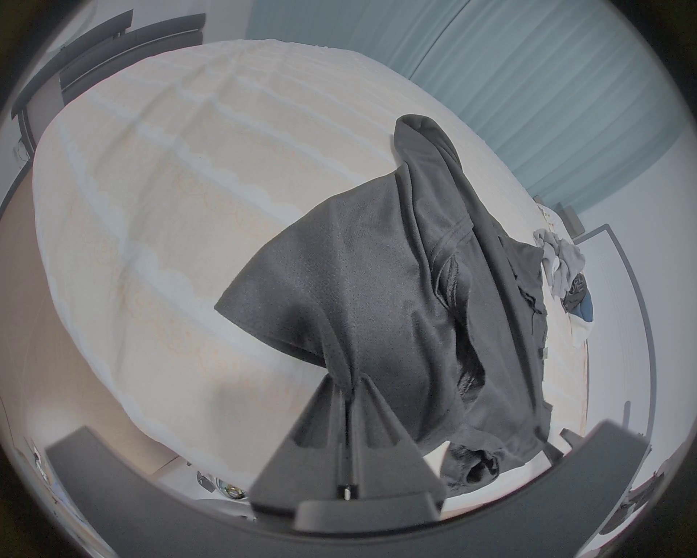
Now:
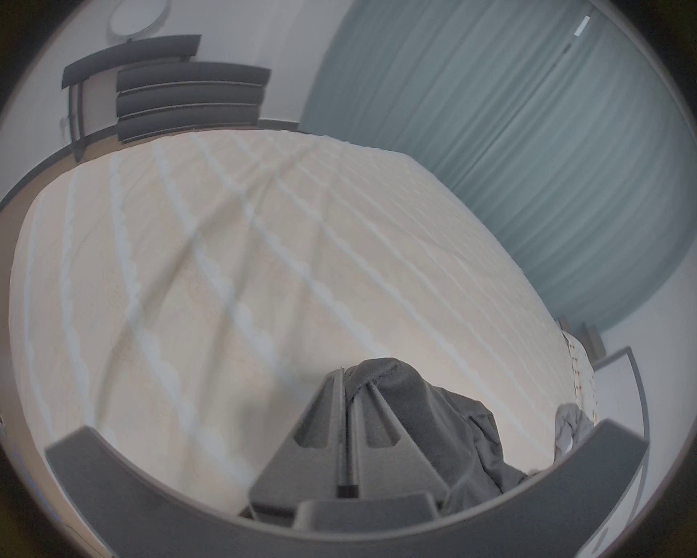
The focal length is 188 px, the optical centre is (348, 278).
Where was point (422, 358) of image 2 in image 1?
[365, 106]
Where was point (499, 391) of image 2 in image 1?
hidden
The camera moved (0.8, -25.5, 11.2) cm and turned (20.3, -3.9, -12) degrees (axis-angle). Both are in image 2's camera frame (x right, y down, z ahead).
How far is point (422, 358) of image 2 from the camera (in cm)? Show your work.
In image 1: (365, 106)
Lens distortion: too large to triangulate
Depth by eye: about 19.6 cm
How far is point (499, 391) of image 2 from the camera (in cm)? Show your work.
In image 1: hidden, so can't triangulate
Depth by eye: about 22.2 cm
